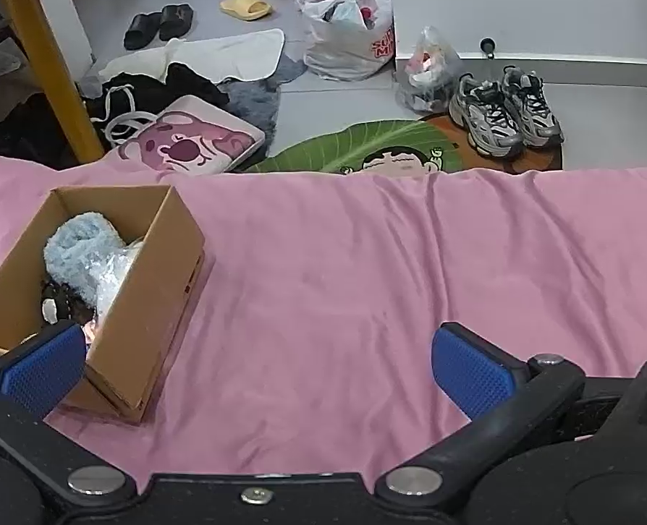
Checking: how far is the surface at column 520, row 33 from my camera right now, in m? Round it. I'd estimate 1.3 m.
Depth-wise, the surface at column 77, row 22 or the surface at column 378, row 319: which comes first? It's the surface at column 378, row 319.
What depth would a depth sensor at the camera report for the surface at column 322, row 113, in m? Round it. 1.4 m or so.
How far does the surface at column 471, row 256 lie from the point of view of this shot, in m? Round it. It's roughly 0.5 m from the lens.
Work out how far the surface at column 593, row 242 is from the surface at column 181, row 130. (Unit: m) Round it. It comes to 1.0 m.
What's the spatial distance between the surface at column 378, row 319 and the surface at column 77, row 22, in m? Round it. Best guess: 1.7 m.
Could you tell me how far apart the surface at column 471, row 256 and the surface at column 520, row 33 really are, in m? Round it. Straight line: 1.1 m.
Looking at this photo, what's the depth of the surface at column 181, row 130, in m? Round it. It's about 1.3 m away.
